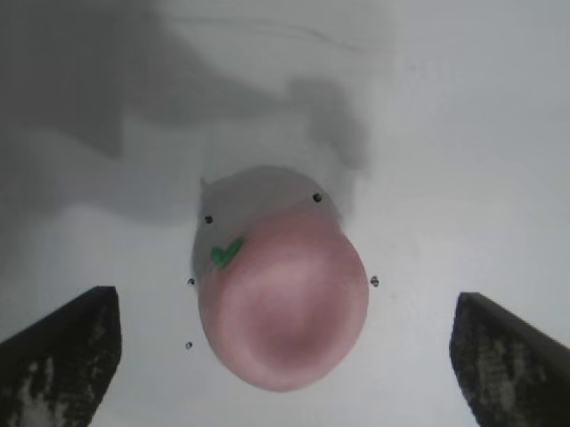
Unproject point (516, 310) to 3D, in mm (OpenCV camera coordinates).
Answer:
(80, 37, 162)

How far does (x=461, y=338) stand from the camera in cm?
11.7

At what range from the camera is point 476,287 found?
162 mm

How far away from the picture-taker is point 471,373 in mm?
112

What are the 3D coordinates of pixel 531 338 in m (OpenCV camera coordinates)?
(0.050, 0.028, 0.094)

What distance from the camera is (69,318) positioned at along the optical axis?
0.318 feet

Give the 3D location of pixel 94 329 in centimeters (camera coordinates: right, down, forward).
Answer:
(-4.4, 2.9, 10.5)

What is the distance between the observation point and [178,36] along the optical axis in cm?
15.1

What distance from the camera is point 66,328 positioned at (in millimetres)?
94

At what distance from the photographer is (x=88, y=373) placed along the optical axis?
0.338 ft

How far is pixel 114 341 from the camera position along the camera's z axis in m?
0.117

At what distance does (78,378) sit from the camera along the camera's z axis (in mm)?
99
